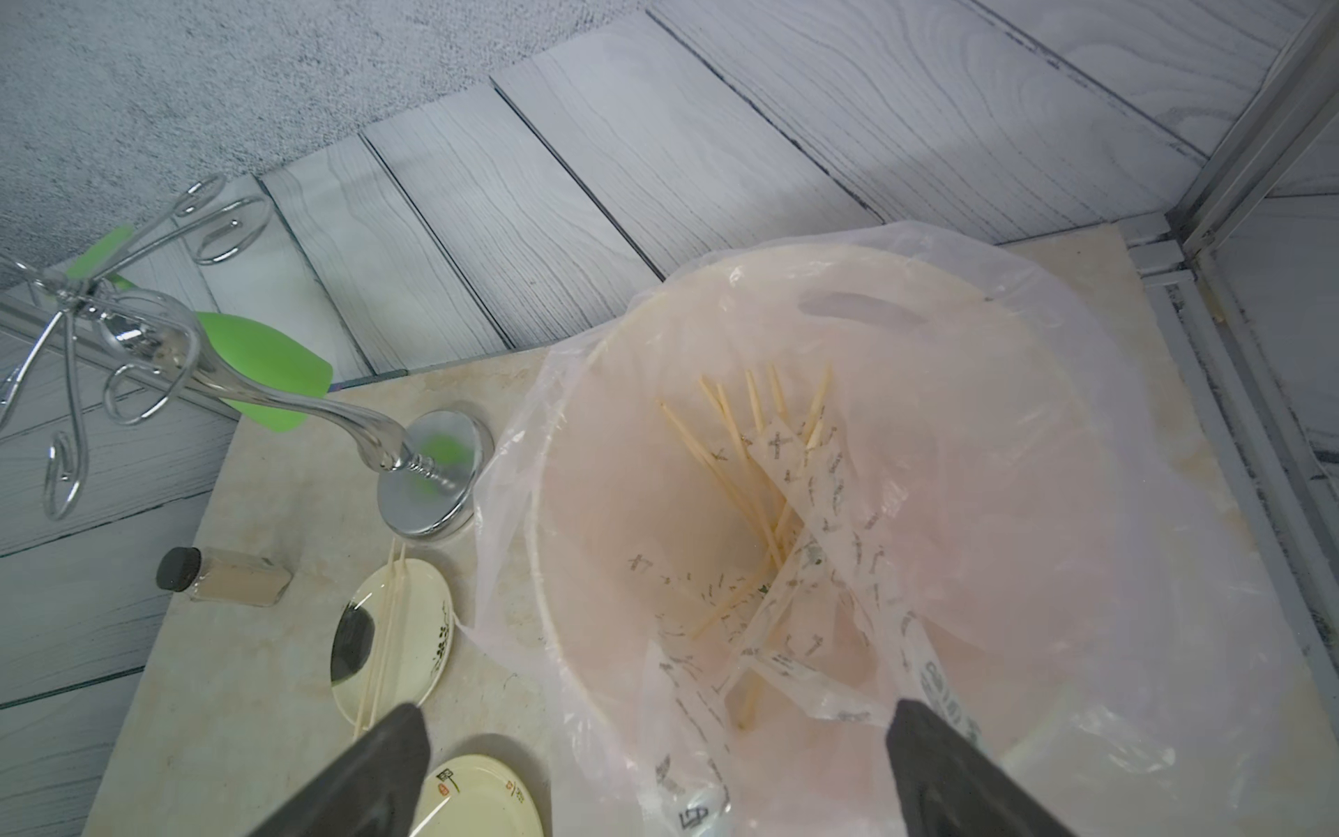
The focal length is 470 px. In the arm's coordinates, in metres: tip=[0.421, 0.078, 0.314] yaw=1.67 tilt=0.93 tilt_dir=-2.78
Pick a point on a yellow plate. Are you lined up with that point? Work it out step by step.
Yellow plate: pixel (476, 800)
Going straight down, the gripper lands at: (796, 685)
Error right in the image: about -0.276 m
Error up in the image: about -0.087 m
Image right, in the arm's axes = (cos(yaw), sin(yaw)) = (cos(1.67), sin(1.67)) = (-0.099, 0.995)
Image up, in the arm's axes = (-sin(yaw), cos(yaw)) = (-0.995, -0.099)
Move = error right * image right + error up * image up = -0.276 * (-0.099, 0.995) + (-0.087) * (-0.995, -0.099) = (0.114, -0.266) m
New position = tip + move = (0.421, 0.078) + (0.114, -0.266) = (0.535, -0.188) m
Length of the move = sqrt(0.114^2 + (-0.266)^2) = 0.289 m
Lined up (within 0.02 m)? 0.289 >= 0.02, so no
